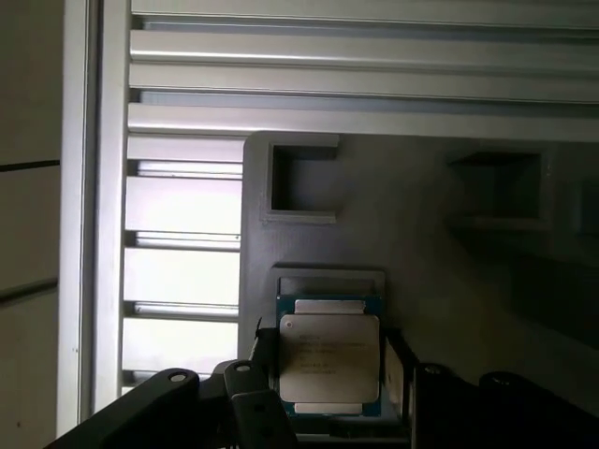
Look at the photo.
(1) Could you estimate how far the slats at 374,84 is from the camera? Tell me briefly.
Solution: Roughly 20.0 centimeters.
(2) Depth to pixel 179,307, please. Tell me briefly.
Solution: The depth is 20.8 centimeters.
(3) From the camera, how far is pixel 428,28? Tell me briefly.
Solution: I'd estimate 19.9 centimeters.
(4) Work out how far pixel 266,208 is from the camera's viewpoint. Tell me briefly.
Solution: Estimated at 15.8 centimeters.
